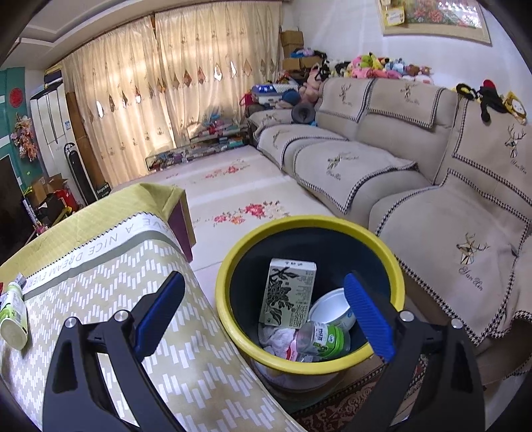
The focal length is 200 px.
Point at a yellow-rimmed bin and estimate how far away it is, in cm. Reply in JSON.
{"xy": [309, 222], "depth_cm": 30.8}
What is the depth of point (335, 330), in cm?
24.7
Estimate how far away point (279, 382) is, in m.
0.31
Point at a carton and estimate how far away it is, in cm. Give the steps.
Pixel: (287, 295)
Opposite edges: (264, 289), (311, 298)
Span in the image = √((311 − 264)² + (298 − 289)²) = 48 px
Real span ≈ 7.6 cm
Depth = focal length × real span ÷ span in the image = 200 × 7.6 ÷ 48 = 31.7 cm
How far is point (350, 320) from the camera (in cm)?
26.4
